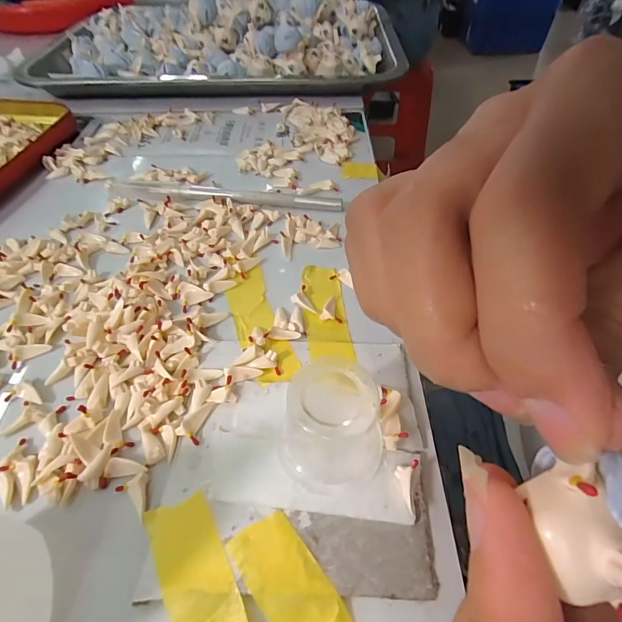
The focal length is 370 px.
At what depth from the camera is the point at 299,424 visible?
0.141 m

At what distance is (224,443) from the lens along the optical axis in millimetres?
139

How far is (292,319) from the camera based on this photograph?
17.7 cm

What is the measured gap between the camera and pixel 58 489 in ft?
0.429

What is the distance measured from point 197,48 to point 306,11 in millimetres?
113

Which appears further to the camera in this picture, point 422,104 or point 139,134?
point 422,104

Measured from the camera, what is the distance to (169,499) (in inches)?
5.12

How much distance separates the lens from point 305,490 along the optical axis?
0.126 meters

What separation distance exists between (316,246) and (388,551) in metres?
0.150

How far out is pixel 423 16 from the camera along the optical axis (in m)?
1.126

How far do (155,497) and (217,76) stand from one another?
0.335m

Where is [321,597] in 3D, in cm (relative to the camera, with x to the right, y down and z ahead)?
(0.3, 8.5, 11.0)

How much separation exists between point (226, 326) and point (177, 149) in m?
0.181

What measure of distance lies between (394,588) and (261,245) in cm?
16.8

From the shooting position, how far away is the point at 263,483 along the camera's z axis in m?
0.128

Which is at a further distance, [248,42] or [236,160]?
[248,42]

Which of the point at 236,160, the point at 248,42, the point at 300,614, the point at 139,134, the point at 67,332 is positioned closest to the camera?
the point at 300,614

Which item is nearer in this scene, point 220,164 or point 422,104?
point 220,164

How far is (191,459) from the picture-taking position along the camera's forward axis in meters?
0.138

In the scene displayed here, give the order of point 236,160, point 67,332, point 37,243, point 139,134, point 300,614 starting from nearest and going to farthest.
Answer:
point 300,614
point 67,332
point 37,243
point 236,160
point 139,134

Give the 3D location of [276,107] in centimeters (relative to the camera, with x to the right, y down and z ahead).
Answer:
(-2.9, -17.6, 32.7)

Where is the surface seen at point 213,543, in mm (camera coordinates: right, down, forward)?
(-31, 74, 120)

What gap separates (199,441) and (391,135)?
1.708 m
